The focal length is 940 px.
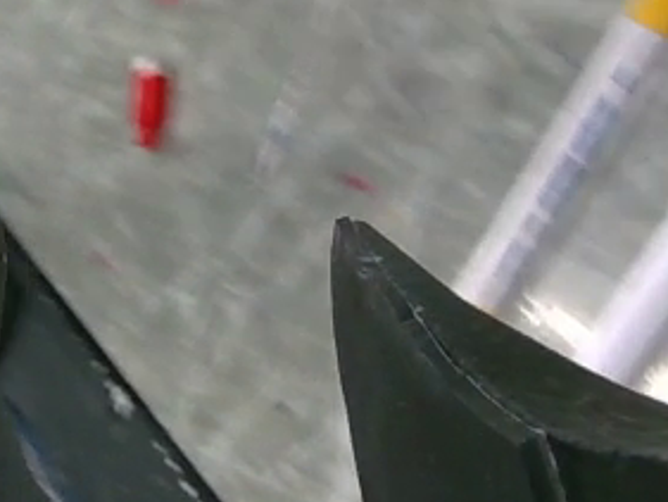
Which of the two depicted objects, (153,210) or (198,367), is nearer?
(198,367)

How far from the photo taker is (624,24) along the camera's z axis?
242 millimetres

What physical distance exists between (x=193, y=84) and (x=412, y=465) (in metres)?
0.319

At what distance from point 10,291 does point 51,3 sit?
0.165m

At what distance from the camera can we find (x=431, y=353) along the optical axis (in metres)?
0.094

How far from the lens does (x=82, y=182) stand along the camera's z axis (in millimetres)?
458

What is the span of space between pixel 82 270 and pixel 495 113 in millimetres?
244

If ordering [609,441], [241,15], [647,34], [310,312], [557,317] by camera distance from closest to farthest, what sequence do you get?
[609,441] < [647,34] < [557,317] < [310,312] < [241,15]

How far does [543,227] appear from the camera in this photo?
0.261 meters

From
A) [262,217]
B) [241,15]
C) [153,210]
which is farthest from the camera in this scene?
[153,210]

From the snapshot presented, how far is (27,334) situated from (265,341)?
0.188 meters

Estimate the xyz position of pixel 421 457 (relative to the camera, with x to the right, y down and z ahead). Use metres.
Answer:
(0.008, 0.019, 0.093)

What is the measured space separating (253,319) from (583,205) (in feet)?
0.456

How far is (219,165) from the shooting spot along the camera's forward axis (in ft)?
1.235

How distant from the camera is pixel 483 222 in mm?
281

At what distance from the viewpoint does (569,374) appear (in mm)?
91

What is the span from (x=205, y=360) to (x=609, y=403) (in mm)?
299

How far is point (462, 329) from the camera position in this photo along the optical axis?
0.101 meters

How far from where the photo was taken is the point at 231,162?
37.0cm

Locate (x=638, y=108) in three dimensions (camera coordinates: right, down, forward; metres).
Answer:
(0.077, -0.037, 0.249)

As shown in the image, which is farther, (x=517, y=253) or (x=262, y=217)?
(x=262, y=217)

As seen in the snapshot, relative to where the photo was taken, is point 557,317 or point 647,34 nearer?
point 647,34

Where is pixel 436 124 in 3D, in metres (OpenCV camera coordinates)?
(0.031, -0.040, 0.296)
